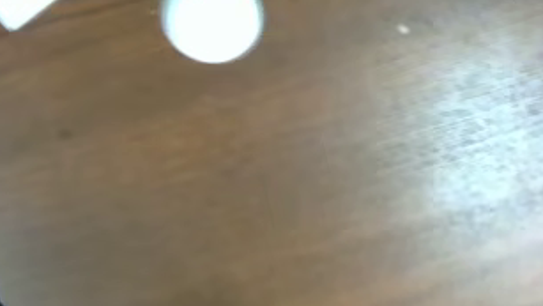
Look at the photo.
- the surface at column 112, row 38 depth estimate (centimeters): 28.2
- the surface at column 6, row 264 depth (from camera) (centimeters): 34.0
- the surface at column 202, row 202 depth estimate (centimeters): 33.7
- Euclidean distance the surface at column 112, row 38 to the surface at column 59, row 234 (centimeters): 12.5
- the surface at column 6, row 298 camera distance (centimeters): 35.3
- the surface at column 27, row 135 compared to the surface at column 131, row 278, nearer: surface at column 27, row 135
- the surface at column 59, row 234 range from camera (centimeters): 33.5
- dist the surface at column 202, row 202 to the surface at column 6, row 264 (centimeters): 12.1
